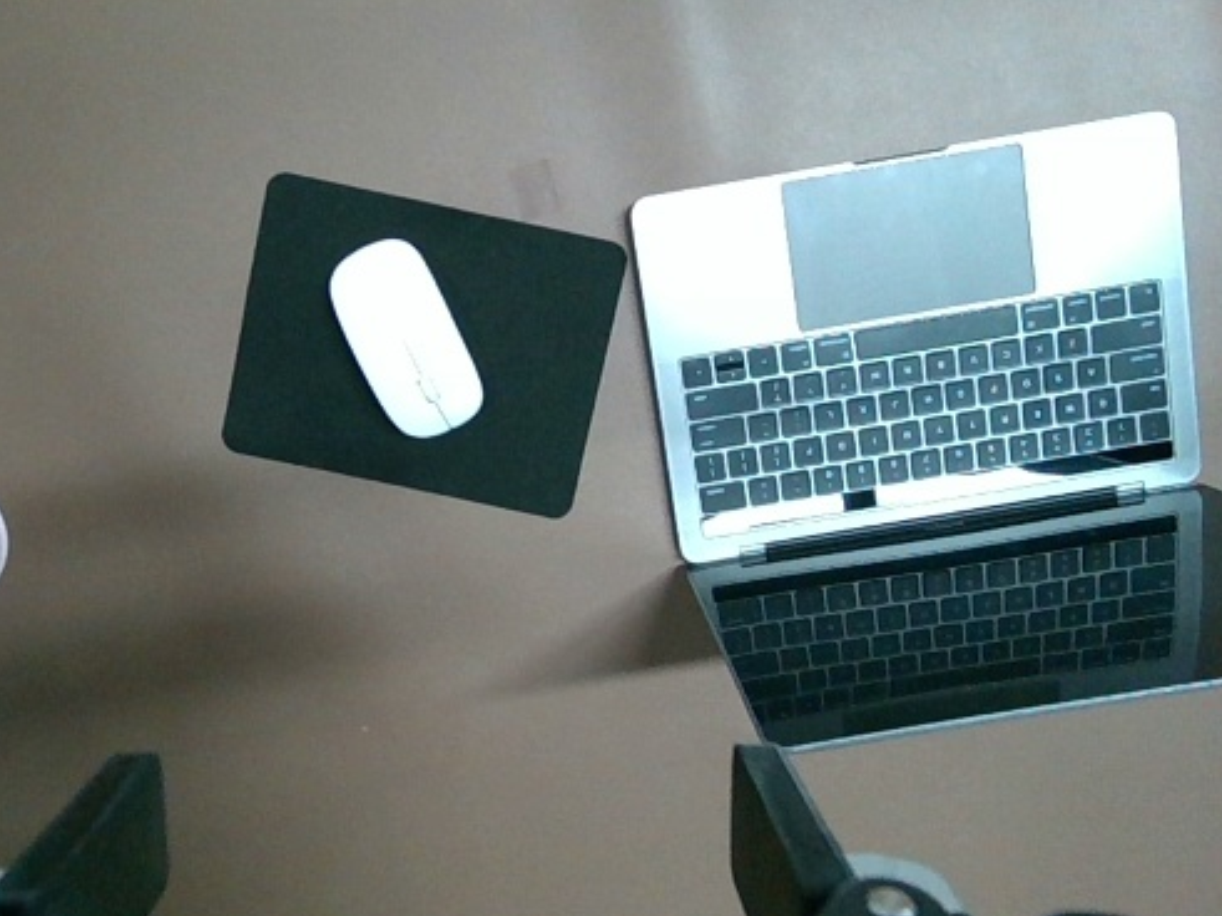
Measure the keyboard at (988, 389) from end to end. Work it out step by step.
Physical span ≈ 27.0 cm
Edge pixels: (690, 431), (1164, 365)
Span in pixels = √((1164 - 690)² + (431 - 365)²) = 479 px
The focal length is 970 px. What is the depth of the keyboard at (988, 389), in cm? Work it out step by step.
Depth = focal length × physical span / span in pixels = 970 × 27.0 / 479 = 54.7 cm
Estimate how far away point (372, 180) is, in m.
0.538
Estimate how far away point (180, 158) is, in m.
0.538
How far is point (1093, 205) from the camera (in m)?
0.528
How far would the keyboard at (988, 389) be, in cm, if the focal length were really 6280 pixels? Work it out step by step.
Depth = focal length × physical span / span in pixels = 6280 × 27.0 / 479 = 354.0 cm
